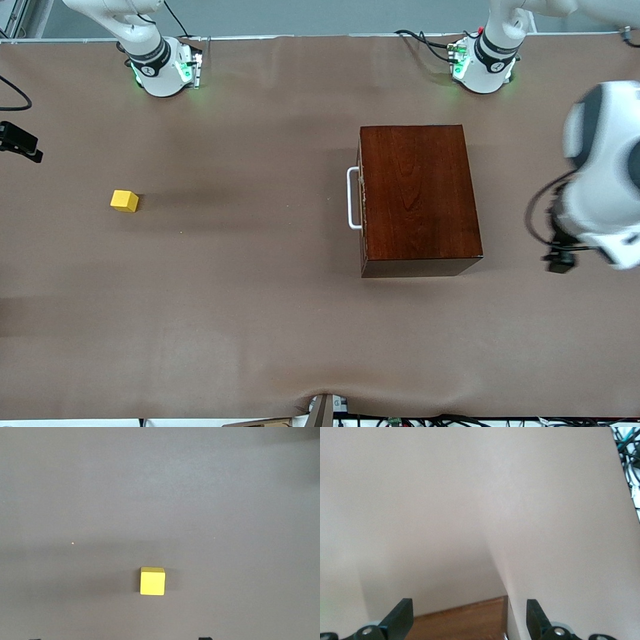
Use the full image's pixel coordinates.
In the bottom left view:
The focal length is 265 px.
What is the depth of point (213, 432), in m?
0.532
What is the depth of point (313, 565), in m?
0.578
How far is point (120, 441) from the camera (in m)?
0.539
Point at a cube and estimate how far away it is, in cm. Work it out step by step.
Position in the image: (151, 581)
Endpoints: (152, 567), (152, 595)
Span in pixels = 595 - 567 = 28 px
Physical span ~ 5.8 cm
Distance = focal length * physical span / span in pixels = 265 * 5.8 / 28 = 54.9 cm
